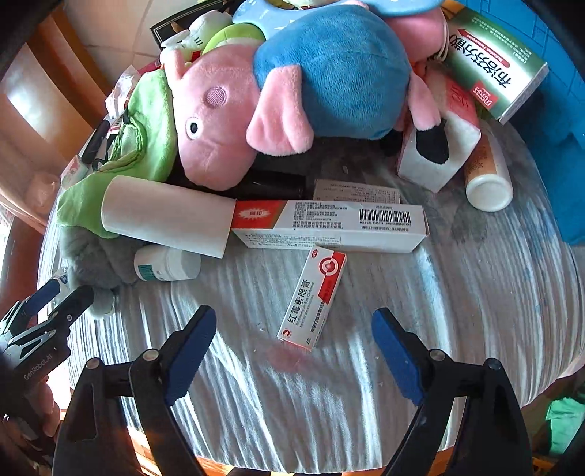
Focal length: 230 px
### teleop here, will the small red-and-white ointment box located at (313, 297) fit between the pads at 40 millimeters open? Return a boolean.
true

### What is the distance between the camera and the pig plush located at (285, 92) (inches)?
3.9

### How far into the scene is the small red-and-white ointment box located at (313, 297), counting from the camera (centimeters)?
14.9

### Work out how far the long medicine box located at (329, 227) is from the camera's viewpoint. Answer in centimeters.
13.9

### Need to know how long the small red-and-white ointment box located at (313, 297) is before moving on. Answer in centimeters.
7.0

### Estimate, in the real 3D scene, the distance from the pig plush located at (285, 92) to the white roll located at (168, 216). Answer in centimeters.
10.6

